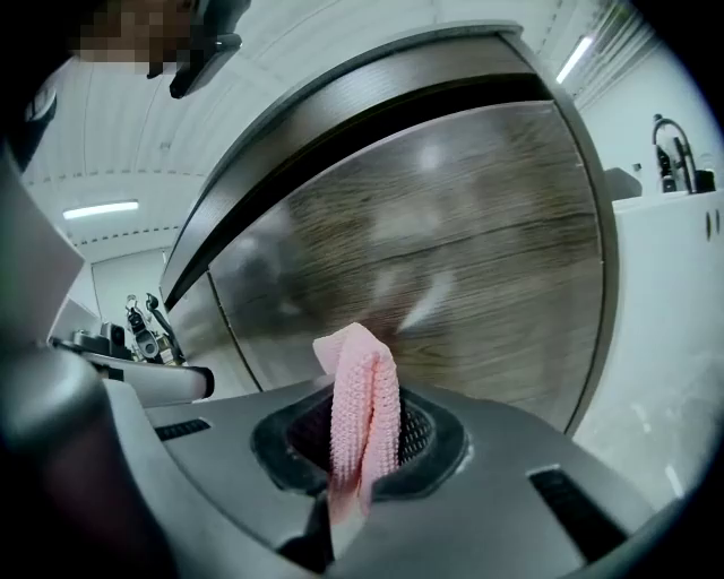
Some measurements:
Estimate the camera's range to the wood-grain cabinet doors located at (x=453, y=270).
(A) 22.7 centimeters
(B) 14.3 centimeters
(C) 5.7 centimeters
(D) 9.0 centimeters
(D)
depth from camera for the spot at pixel (x=407, y=135)
(A) 7.6 centimeters
(B) 3.5 centimeters
(A)
Can you tell how much farther the camera is from the spot at pixel (x=267, y=286) than from the spot at pixel (x=472, y=193)?
(A) 11.4 centimeters
(B) 3.5 centimeters
(C) 6.3 centimeters
(D) 20.6 centimeters
(C)
What's the depth of the spot at pixel (x=505, y=364) in this frame?
(A) 5.3 centimeters
(B) 3.0 centimeters
(C) 9.2 centimeters
(C)
Checking: how far is the spot at pixel (x=438, y=265) from my camera right now?
(A) 18.5 centimeters
(B) 9.2 centimeters
(C) 13.0 centimeters
(D) 26.1 centimeters
(B)
Checking: how far is the wood-grain cabinet doors located at (x=453, y=270) from the spot at pixel (x=438, y=265)?
0.9 centimeters
